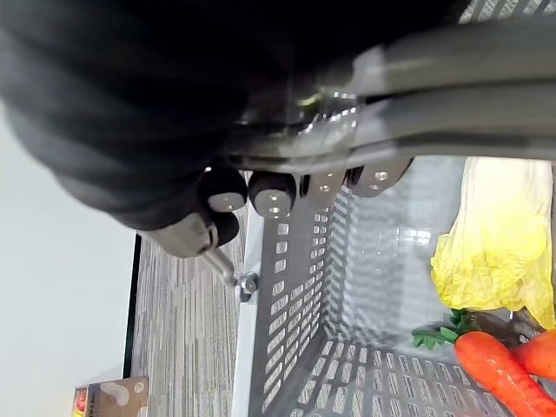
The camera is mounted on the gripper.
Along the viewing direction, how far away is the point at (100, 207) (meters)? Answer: about 0.065 m
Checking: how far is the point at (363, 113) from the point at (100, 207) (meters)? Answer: about 0.068 m
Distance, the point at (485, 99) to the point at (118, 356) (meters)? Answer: about 1.737 m
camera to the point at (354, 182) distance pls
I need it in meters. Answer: about 0.091 m
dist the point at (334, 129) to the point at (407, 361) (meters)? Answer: about 0.316 m
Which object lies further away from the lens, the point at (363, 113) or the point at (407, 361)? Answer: the point at (407, 361)
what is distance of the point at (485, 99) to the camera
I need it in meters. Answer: about 0.052 m
